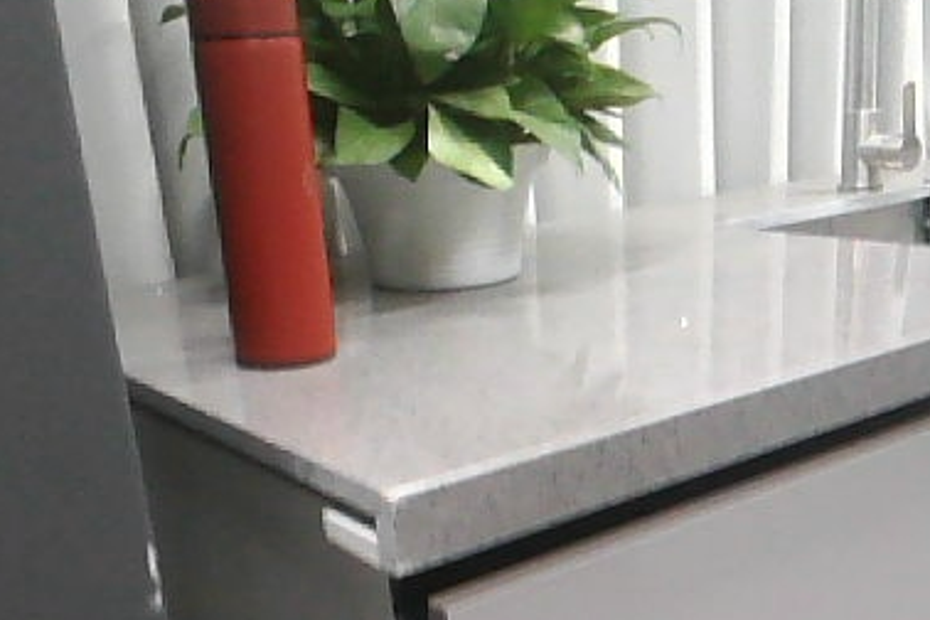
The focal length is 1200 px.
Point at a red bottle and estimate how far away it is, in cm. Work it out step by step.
Position in the image: (259, 173)
Edge pixels: (212, 180), (316, 166)
Apparent span = sqrt((316 - 212)^2 + (180 - 166)^2) = 105 px
Real span ≈ 6.7 cm
Distance = focal length * real span / apparent span = 1200 * 6.7 / 105 = 76.6 cm
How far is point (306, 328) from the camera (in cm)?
81.7
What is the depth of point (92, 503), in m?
0.47
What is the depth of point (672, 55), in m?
1.49
